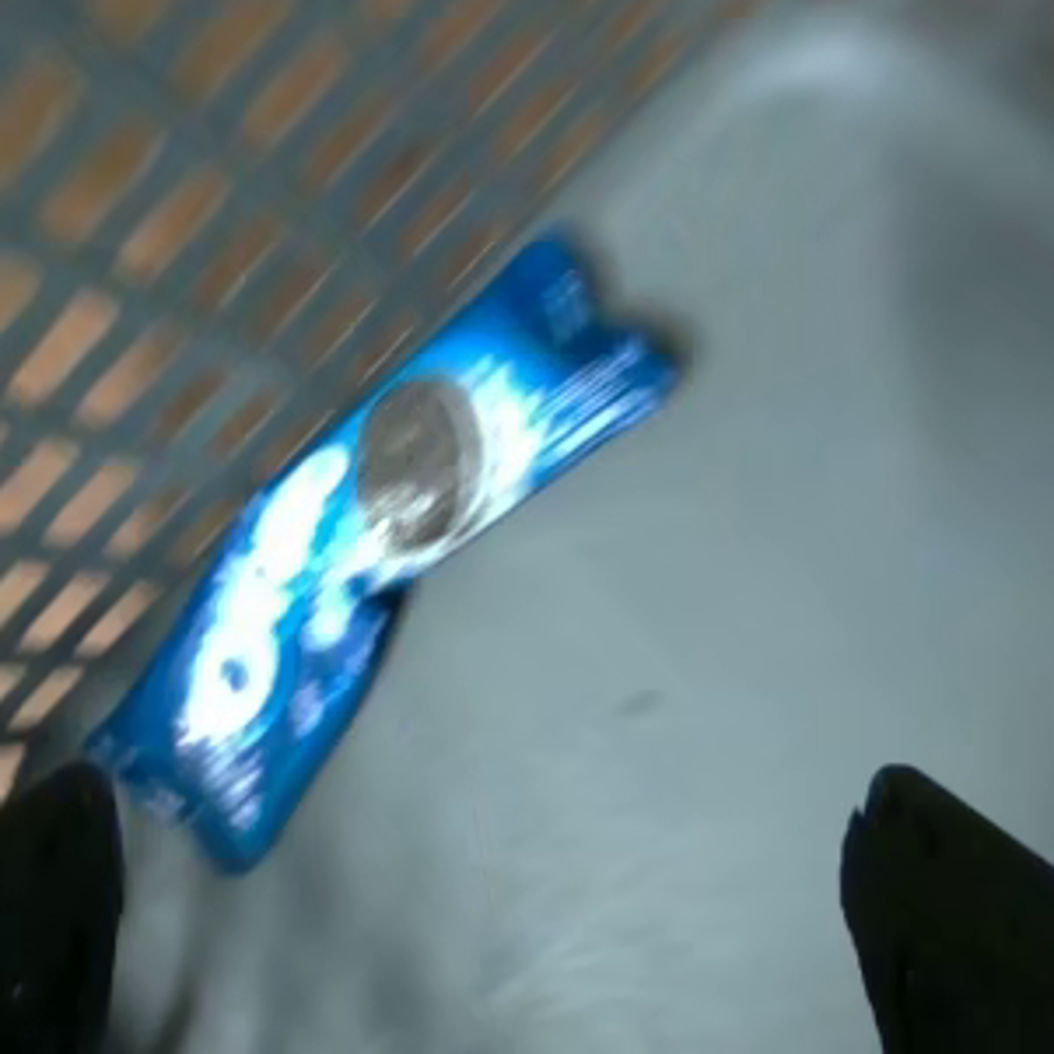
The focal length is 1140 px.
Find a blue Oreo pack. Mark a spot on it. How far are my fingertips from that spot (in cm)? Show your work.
Where the fingertips would meet: at (469, 829), depth ≈ 9.5 cm
Blue Oreo pack: at (527, 383), depth ≈ 29.7 cm
Forward = object depth − fingertip depth = 29.7 − 9.5 = 20.2 cm
Right of the fingertips ≈ 1.3 cm
Down from the fingertips ≈ -4.5 cm
Straight-line distance = √(forward² + right² + down²) = √(20.2² + 1.3² + (-4.5)²) = 20.7 cm
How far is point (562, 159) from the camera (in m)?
0.29
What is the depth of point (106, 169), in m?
0.20
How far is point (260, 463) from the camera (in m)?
0.31
